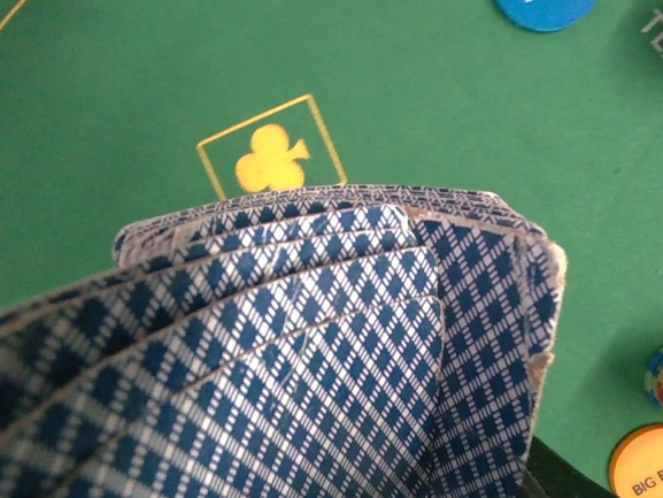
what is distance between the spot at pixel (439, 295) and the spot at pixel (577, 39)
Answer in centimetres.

18.6 cm

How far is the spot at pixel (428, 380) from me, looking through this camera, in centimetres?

6.8 cm

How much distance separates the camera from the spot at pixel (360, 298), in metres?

0.060 m

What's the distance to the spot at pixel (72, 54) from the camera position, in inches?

7.9 in

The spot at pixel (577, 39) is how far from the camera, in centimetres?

19.4 cm

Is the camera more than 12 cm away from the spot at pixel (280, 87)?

yes

